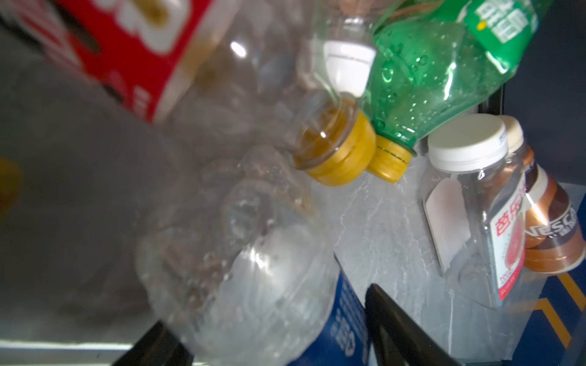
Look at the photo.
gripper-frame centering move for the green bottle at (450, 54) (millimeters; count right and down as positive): 71, -93
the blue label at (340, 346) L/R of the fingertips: right
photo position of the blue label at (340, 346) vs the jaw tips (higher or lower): lower
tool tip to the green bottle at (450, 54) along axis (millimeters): 37
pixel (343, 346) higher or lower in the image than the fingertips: lower
